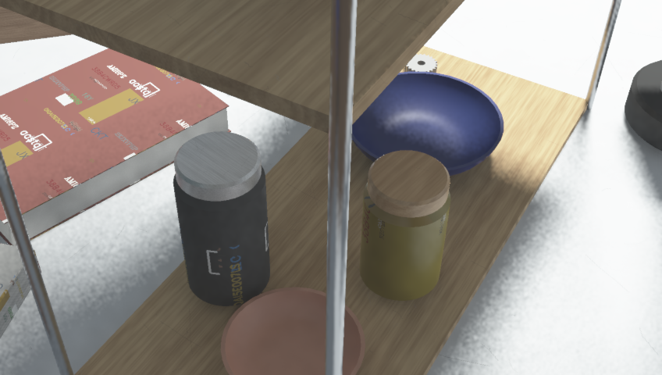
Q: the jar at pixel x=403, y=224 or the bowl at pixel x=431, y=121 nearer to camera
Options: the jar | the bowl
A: the jar
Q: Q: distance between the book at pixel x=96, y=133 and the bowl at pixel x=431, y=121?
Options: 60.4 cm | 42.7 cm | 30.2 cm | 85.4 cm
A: 30.2 cm
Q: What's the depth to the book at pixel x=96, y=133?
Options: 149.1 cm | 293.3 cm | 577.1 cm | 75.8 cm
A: 75.8 cm
